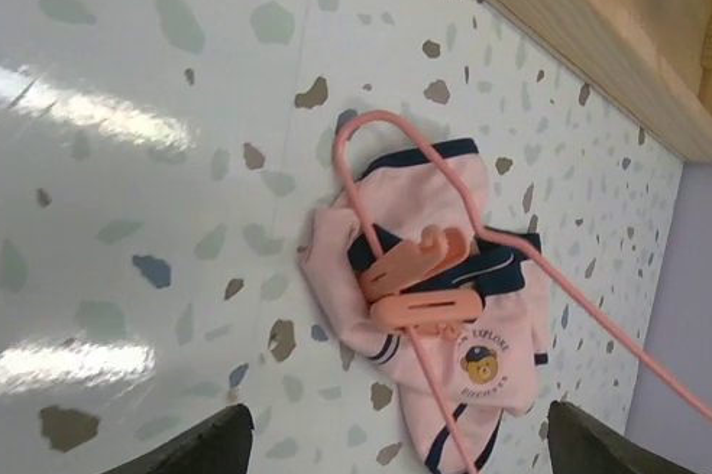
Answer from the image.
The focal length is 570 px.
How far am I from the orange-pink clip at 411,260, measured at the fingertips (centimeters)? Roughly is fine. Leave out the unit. 9
